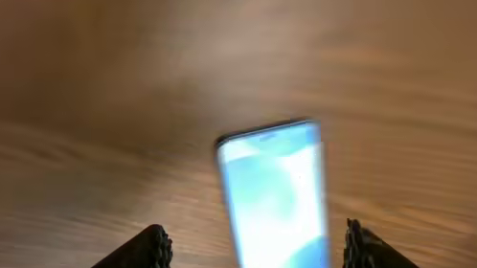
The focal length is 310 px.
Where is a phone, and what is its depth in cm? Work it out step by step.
Location: (269, 155)
Opposite edges: (231, 223), (324, 203)
Span in pixels = sqrt((324 - 231)**2 + (223 - 203)**2) = 95 px
Real span ~ 7.4 cm
Depth = focal length * real span / span in pixels = 310 * 7.4 / 95 = 24.1 cm
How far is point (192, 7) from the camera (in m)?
0.192
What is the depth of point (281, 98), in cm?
22.3
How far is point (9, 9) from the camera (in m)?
0.168
